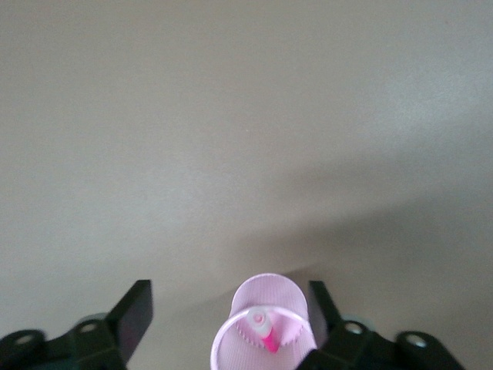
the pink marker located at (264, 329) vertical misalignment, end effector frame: 93mm down.
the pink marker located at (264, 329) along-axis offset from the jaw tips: 130mm.
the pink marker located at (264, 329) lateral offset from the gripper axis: 26mm to the right.
